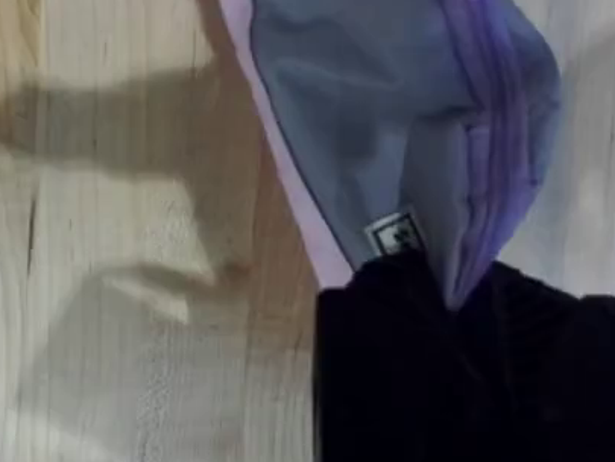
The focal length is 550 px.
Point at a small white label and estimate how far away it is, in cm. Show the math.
Pixel: (392, 233)
Edge pixels: (371, 242), (418, 228)
Span in the image = sqrt((418 - 371)**2 + (242 - 228)**2) = 49 px
Actual span ~ 1.7 cm
Distance = focal length * actual span / span in the image = 550 * 1.7 / 49 = 19.1 cm
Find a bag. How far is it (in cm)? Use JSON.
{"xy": [400, 64], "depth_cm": 17.9}
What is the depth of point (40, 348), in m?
0.228
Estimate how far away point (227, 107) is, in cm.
24.1
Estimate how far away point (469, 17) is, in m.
0.168
